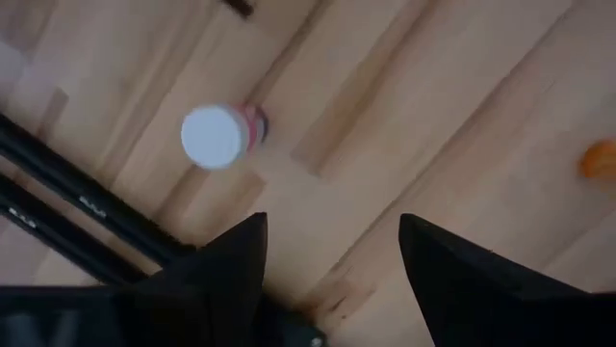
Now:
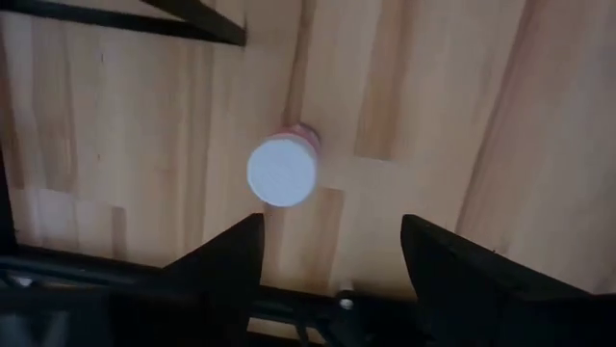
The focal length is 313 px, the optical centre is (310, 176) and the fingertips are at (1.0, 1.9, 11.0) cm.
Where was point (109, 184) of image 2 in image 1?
[65, 68]
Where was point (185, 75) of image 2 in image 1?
[182, 16]
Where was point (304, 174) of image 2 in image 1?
[228, 147]
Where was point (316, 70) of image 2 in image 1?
[294, 71]
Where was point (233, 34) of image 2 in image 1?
[238, 5]
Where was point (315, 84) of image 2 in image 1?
[288, 82]
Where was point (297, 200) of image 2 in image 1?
[215, 165]
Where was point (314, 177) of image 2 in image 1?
[237, 153]
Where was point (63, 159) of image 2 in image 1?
[32, 21]
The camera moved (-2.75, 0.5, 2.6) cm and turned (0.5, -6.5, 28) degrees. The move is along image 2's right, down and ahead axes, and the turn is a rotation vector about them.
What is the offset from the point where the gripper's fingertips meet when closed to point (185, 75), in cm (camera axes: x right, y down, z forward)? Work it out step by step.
Same point in image 1: (182, 16)
Lens distortion: small, but the point shifts too little to triangulate reliably
Estimated depth ≈ 23.3 cm
Right of the camera = (x − centre x) × depth ÷ focal length = (185 − 310) × 23.3 ÷ 313 = -9.3 cm
Down from the camera = (y − centre y) × depth ÷ focal length = (75 − 176) × 23.3 ÷ 313 = -7.5 cm
From the fingertips = (right, down, depth) − fingertips = (-9.3, -7.5, 23.3) − (1.0, 1.9, 11.0) = (-10.3, -9.4, 12.3) cm
Between the fingers? no
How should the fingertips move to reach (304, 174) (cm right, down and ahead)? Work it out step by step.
Same point in image 1: (228, 147)
Lens distortion: small
With the camera's turn undone = (228, 147) rotated by (-0.5, 6.5, -28) degrees = (260, 183)
Disparity in x = 260 − 304 = -44 px
Pixels from centre = 260 − 310 = -50 px
Depth = (focal length × move right − pixels from centre × move ahead) ÷ disparity = (313 × (-2.75) − (-50) × 2.6) ÷ (-44) = (-860.75 − (-130)) ÷ (-44) = -730.75 ÷ (-44) = 16.6 cm
Right of the camera = (x − centre x) × depth ÷ focal length = (304 − 310) × 16.6 ÷ 313 = -0.3 cm
Down from the camera = (y − centre y) × depth ÷ focal length = (174 − 176) × 16.6 ÷ 313 = -0.1 cm
From the fingertips = (right, down, depth) − fingertips = (-0.3, -0.1, 16.6) − (1.0, 1.9, 11.0) = (-1.3, -2.0, 5.6) cm
Between the fingers? no
